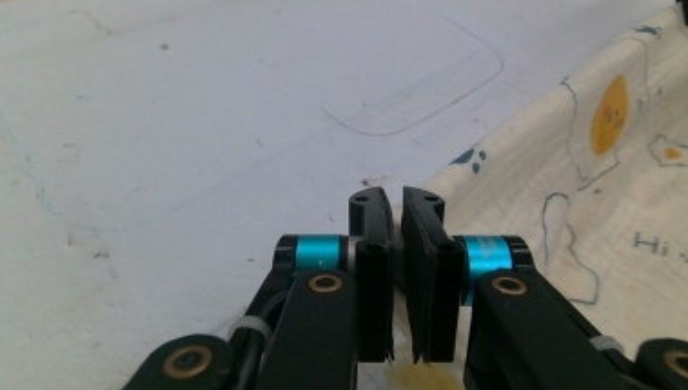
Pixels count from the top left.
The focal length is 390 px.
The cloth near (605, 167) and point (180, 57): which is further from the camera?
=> Point (180, 57).
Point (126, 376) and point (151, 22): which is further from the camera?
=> Point (151, 22).
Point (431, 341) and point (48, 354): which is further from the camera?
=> Point (48, 354).
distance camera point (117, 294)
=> About 0.142 m.
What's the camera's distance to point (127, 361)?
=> About 0.128 m.
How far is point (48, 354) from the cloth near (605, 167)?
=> About 0.246 m.
